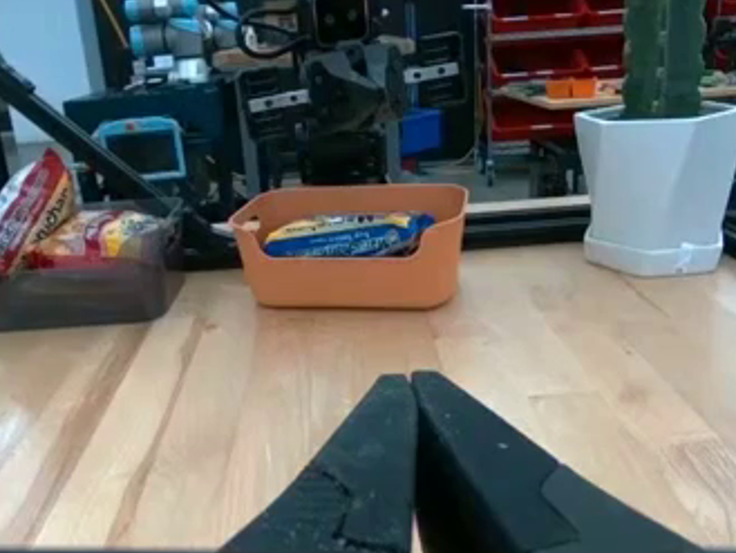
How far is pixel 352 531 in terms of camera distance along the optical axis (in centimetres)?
6.0

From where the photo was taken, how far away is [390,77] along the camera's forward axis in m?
0.55

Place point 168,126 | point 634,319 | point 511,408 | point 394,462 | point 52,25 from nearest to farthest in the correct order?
point 394,462, point 511,408, point 634,319, point 168,126, point 52,25

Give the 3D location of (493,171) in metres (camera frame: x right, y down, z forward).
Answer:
(0.767, -0.651, 4.510)

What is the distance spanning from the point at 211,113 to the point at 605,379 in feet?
8.07

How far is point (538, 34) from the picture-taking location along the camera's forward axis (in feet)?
14.18

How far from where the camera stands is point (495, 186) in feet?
13.88

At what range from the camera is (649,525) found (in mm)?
63

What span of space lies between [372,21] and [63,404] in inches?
14.64

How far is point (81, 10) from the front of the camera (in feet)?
13.53

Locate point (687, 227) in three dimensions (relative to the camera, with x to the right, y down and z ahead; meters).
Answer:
(0.274, -0.042, 0.632)

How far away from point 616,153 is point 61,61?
422.1cm

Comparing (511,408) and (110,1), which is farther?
(110,1)

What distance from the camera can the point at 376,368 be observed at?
515mm

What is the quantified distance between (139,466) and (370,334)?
0.711 feet

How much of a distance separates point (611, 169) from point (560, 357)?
211mm

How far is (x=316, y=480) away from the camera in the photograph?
7.0cm

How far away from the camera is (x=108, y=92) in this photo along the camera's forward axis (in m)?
2.72

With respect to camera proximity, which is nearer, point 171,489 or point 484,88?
point 171,489

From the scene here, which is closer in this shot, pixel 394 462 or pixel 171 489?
pixel 394 462

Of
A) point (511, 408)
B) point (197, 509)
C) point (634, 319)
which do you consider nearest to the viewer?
point (197, 509)

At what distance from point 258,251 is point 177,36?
243.3 cm

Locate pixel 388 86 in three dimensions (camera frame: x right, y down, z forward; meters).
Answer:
(0.014, -0.144, 0.550)
